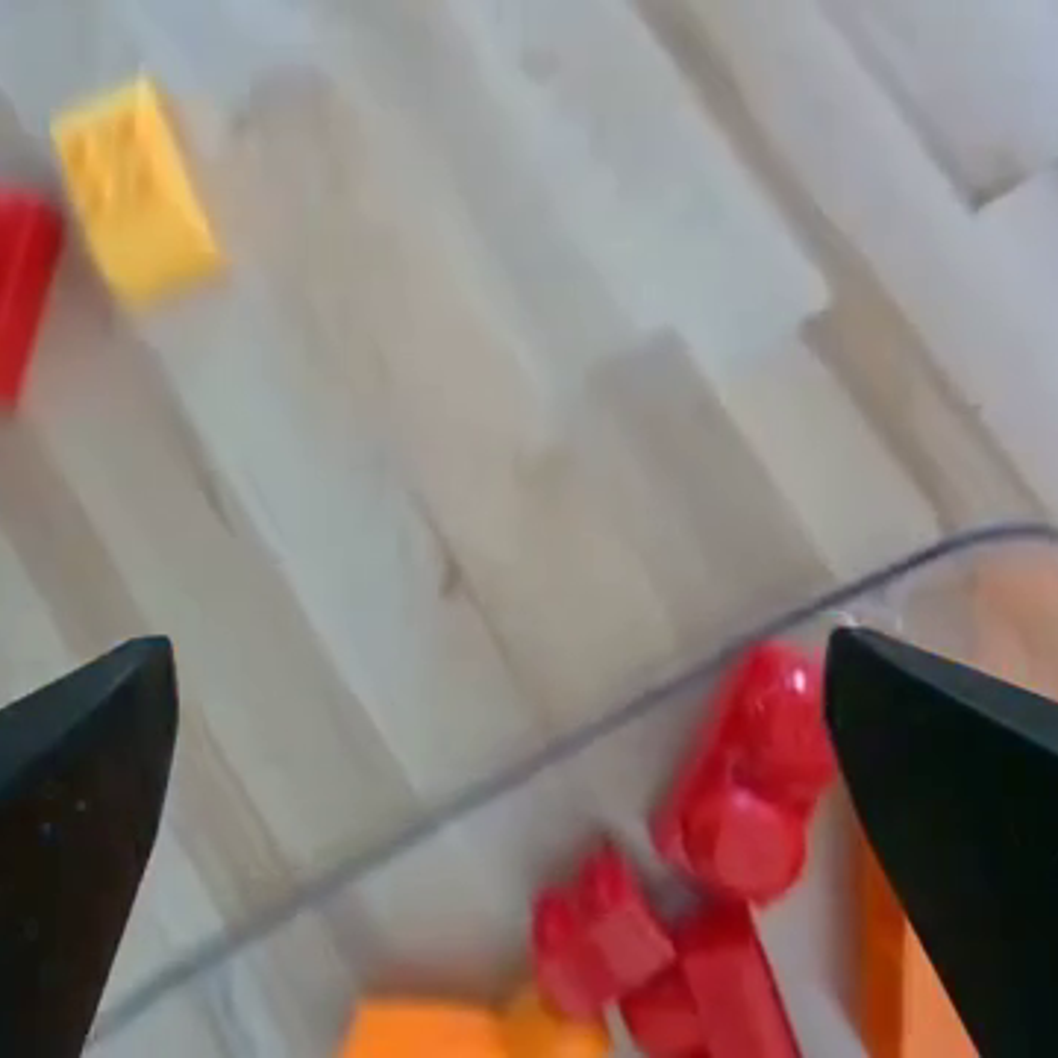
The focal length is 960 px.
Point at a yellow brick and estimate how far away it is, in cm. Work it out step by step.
Pixel: (154, 248)
Opposite edges: (95, 98), (172, 295)
Apparent size = sqrt((172 - 95)^2 + (295 - 98)^2) = 212 px
Real size: about 6.2 cm
Distance from the camera = focal length * real size / apparent size = 960 * 6.2 / 212 = 28.1 cm
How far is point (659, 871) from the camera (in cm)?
26.8
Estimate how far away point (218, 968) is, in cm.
28.6
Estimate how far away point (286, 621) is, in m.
0.287
